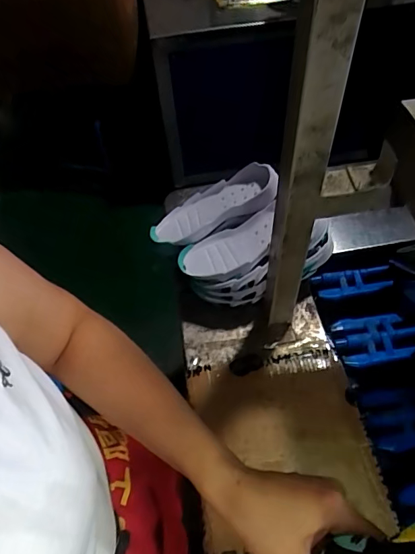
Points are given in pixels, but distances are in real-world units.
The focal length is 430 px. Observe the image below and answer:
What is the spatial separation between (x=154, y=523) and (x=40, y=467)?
0.862 feet

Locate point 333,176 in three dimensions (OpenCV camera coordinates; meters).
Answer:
(0.148, -0.118, 0.509)

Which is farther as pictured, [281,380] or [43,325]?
[281,380]

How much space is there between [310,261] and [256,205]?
0.130 metres

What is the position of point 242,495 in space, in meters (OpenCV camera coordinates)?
(0.024, 0.153, 0.304)

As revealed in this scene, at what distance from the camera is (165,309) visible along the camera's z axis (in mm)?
898

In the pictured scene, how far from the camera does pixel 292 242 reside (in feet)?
1.812

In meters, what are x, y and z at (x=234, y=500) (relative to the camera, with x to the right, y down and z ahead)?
(0.019, 0.157, 0.305)

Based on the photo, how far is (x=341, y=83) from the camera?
0.371 metres

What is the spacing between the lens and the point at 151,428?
346 millimetres

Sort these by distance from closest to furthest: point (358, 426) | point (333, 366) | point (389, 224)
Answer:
point (358, 426) → point (333, 366) → point (389, 224)

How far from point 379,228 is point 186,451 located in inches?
26.42

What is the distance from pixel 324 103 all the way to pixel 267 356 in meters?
0.427

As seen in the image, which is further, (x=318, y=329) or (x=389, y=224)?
(x=389, y=224)

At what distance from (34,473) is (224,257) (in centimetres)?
54.1

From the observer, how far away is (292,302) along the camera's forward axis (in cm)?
66.0

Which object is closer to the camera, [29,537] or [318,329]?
[29,537]

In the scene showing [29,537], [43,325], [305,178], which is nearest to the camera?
[29,537]

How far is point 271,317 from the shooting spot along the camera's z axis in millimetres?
707

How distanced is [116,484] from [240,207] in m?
0.476

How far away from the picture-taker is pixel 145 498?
0.441 m

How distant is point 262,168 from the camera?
741 millimetres

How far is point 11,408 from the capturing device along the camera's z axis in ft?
0.720
